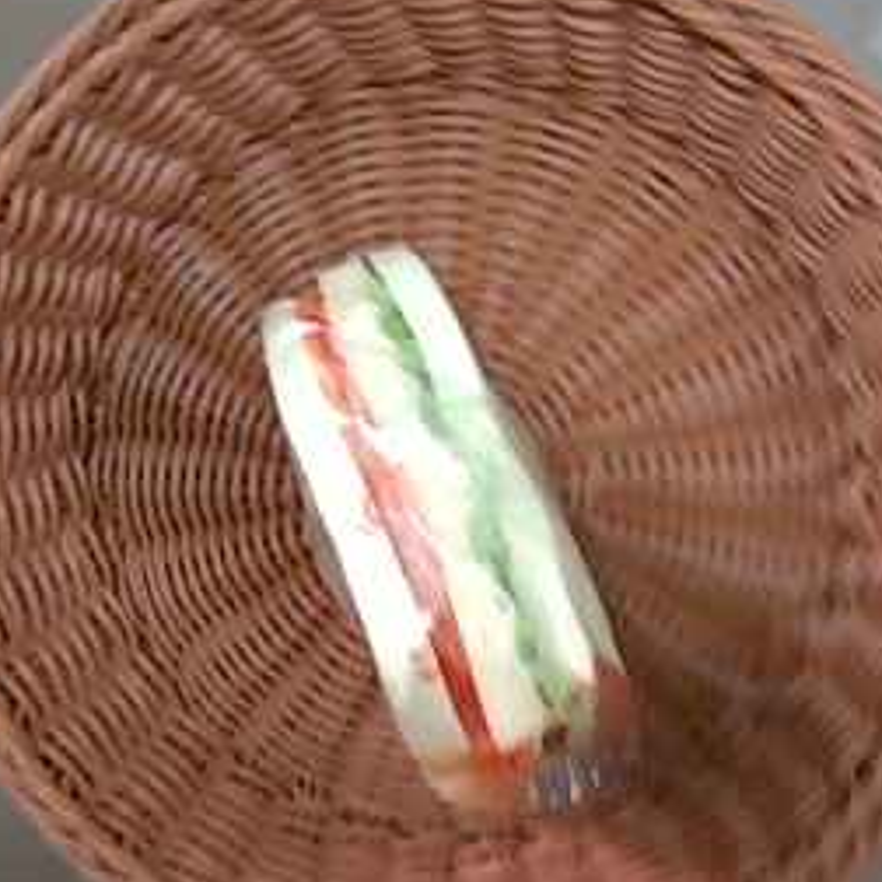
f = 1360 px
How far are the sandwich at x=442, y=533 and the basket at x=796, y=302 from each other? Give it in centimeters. Estimated: 13.2 centimeters.
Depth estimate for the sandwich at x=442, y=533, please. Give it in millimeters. 302 millimeters.
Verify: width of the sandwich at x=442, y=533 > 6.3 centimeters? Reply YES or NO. NO
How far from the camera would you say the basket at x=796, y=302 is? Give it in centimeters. 37.1 centimeters, roughly.
